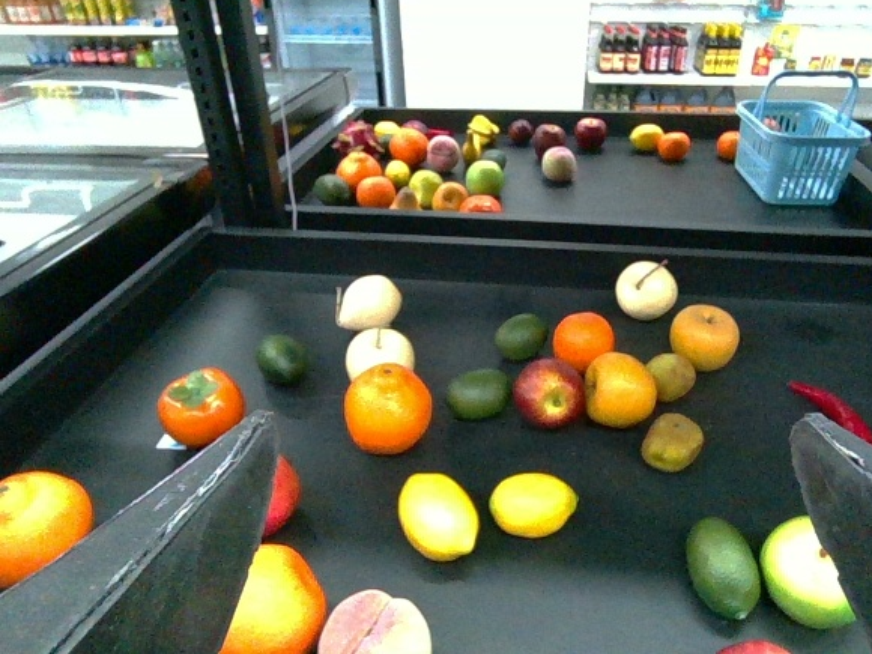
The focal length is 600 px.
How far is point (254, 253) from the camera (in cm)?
101.9
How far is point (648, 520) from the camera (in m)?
0.588
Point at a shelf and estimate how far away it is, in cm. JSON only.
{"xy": [633, 594], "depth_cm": 52.5}
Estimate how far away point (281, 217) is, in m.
1.064
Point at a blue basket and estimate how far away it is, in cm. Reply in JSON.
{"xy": [797, 152], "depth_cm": 134.5}
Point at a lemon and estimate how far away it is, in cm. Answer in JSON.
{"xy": [534, 504], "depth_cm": 55.8}
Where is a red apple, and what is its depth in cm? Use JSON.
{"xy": [549, 393], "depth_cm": 66.9}
